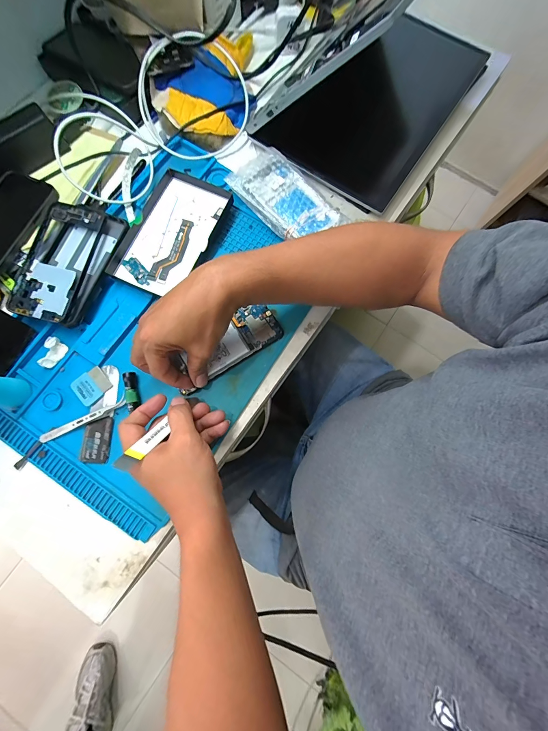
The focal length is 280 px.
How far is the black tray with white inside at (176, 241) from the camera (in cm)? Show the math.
Edges: (203, 181), (139, 288)
True size ≈ 17.2 cm
Apparent size = √((203 - 139)² + (288 - 181)²) = 125 px
Distance from the camera = focal length × true size / apparent size = 280 × 17.2 / 125 = 38.5 cm
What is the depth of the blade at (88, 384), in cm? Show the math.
Edges: (77, 397), (106, 373)
True size ≈ 4.8 cm
Apparent size = √((106 - 77)² + (397 - 373)²) = 38 px
Distance from the camera = focal length × true size / apparent size = 280 × 4.8 / 38 = 35.4 cm
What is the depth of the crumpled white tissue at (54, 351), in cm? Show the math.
Edges: (59, 339), (40, 366)
True size ≈ 4.2 cm
Apparent size = √((59 - 40)² + (366 - 339)²) = 33 px
Distance from the camera = focal length × true size / apparent size = 280 × 4.2 / 33 = 35.6 cm
